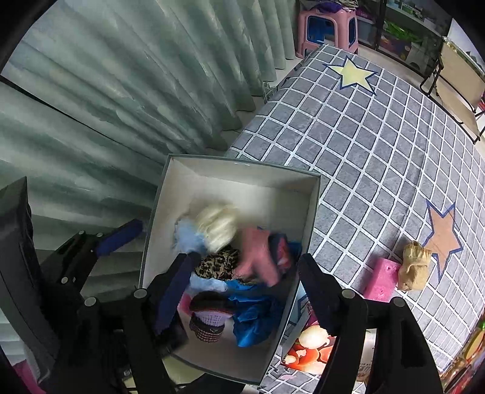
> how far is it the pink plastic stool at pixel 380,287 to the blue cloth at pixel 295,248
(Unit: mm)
approx. 154 millimeters
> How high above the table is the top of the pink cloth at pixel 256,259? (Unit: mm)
approx. 68 millimeters
